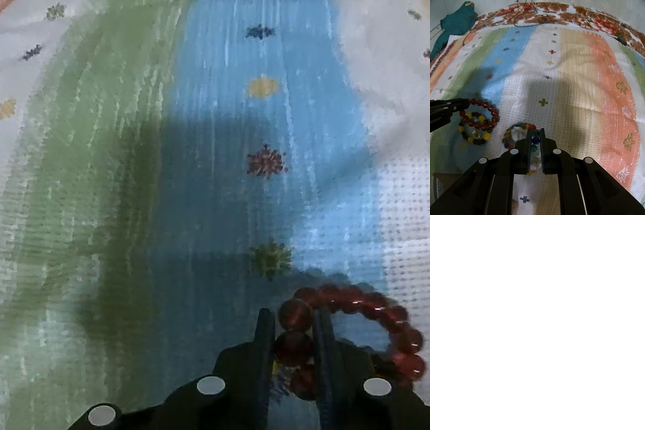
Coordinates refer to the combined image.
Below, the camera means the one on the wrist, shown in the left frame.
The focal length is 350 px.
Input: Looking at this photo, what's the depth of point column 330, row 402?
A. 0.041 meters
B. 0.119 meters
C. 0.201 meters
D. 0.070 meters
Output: D
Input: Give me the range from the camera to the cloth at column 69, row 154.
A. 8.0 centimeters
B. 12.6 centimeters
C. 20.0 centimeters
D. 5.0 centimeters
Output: C
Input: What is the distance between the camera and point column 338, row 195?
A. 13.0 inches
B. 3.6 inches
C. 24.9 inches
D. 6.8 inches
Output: D
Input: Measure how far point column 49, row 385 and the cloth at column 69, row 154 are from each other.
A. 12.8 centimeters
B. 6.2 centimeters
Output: A
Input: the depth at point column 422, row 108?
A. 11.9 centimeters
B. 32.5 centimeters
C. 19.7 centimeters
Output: C
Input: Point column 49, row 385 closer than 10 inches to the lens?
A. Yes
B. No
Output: A
